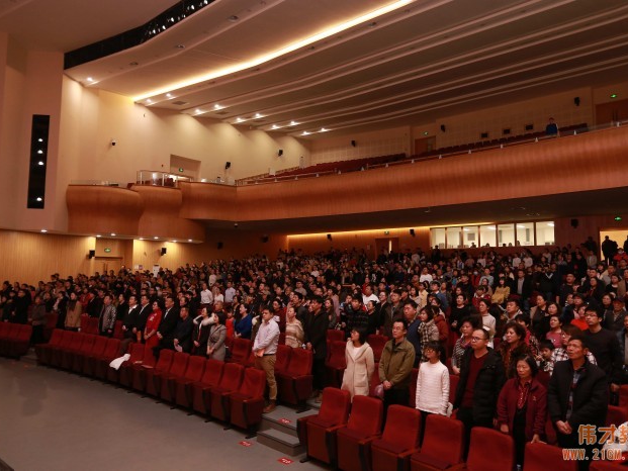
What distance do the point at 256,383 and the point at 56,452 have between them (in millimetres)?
2037

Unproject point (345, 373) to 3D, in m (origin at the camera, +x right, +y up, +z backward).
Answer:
(0.31, -1.34, -4.64)

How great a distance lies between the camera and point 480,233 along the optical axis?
15.6 m

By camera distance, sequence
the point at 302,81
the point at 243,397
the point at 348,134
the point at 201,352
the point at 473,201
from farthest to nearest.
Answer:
the point at 348,134
the point at 302,81
the point at 473,201
the point at 201,352
the point at 243,397

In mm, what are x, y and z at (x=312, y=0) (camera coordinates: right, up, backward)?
(-19, 5144, -10497)

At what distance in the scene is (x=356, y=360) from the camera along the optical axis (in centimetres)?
450

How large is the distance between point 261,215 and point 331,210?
2.75 m

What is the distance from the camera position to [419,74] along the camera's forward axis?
43.3 ft

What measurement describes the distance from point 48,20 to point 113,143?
4197 millimetres

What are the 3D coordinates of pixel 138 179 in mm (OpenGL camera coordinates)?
(-5701, 1822, -15746)

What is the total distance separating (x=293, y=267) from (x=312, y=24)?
6.79m

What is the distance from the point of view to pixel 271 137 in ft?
67.6

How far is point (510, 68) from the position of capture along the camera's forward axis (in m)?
12.6

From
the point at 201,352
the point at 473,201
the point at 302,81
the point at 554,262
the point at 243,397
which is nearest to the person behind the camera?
the point at 243,397

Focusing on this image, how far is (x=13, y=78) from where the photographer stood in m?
13.4

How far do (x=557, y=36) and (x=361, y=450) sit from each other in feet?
34.5

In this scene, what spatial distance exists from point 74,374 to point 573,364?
779cm

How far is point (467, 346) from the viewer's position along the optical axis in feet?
12.8

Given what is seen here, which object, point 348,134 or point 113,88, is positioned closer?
point 113,88

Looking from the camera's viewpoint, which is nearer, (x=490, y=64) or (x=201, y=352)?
(x=201, y=352)

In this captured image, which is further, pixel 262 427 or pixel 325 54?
pixel 325 54

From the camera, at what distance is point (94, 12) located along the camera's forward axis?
39.5 feet

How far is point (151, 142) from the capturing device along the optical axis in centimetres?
1690
